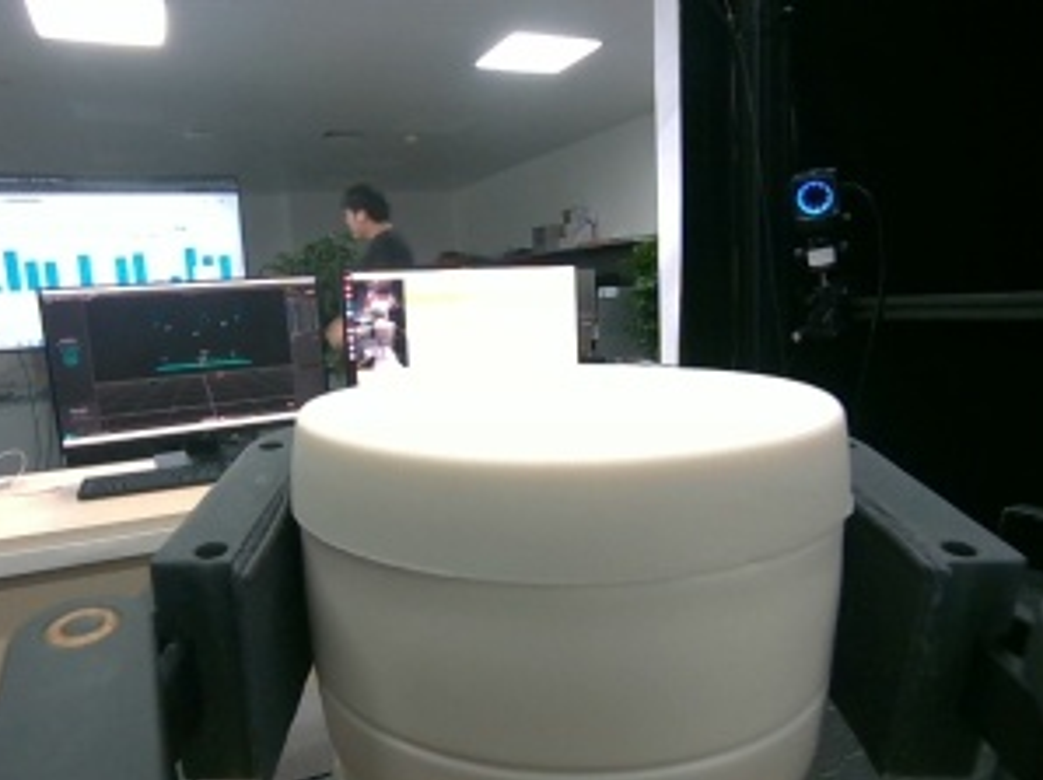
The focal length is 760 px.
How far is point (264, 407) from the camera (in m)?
1.702
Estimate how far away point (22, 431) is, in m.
3.732
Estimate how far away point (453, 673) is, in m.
0.067
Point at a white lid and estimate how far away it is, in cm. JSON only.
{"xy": [572, 508], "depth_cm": 6.1}
